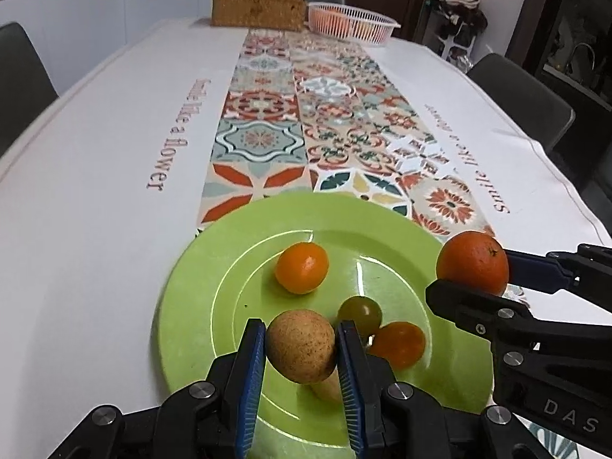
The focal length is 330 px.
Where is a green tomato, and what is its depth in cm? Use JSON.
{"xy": [360, 312], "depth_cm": 19.0}
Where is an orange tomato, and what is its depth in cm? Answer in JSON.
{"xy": [398, 345], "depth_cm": 17.7}
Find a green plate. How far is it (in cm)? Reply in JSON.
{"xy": [197, 278], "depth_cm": 20.1}
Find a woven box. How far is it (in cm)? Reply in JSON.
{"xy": [258, 9], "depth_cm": 70.2}
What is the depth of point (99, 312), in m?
0.192
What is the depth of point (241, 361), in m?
0.091
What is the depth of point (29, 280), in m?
0.194
